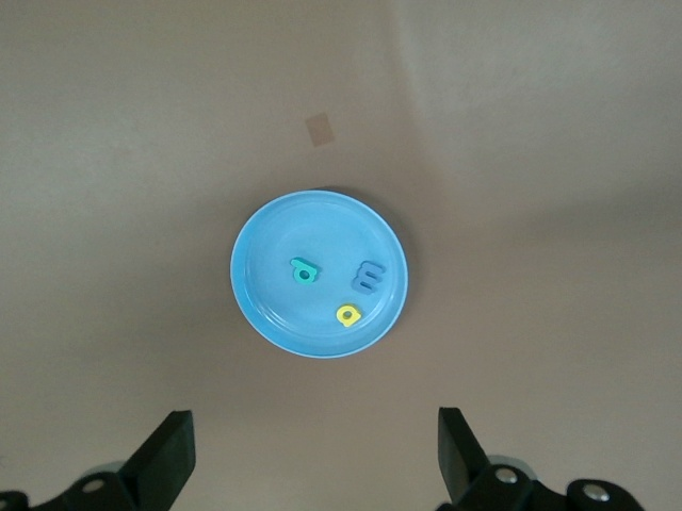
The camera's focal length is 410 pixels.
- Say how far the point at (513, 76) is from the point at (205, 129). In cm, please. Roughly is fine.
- About 32 centimeters, straight-line.
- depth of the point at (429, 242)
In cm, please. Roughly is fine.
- 46 centimeters, roughly.
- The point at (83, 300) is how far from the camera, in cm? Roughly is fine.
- Close to 52 centimeters.
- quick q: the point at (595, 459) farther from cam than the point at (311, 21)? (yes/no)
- Yes.
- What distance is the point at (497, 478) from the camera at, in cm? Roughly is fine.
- Approximately 10 centimeters.
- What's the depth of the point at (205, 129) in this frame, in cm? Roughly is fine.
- That's 44 centimeters.
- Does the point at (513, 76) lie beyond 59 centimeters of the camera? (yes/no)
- No.
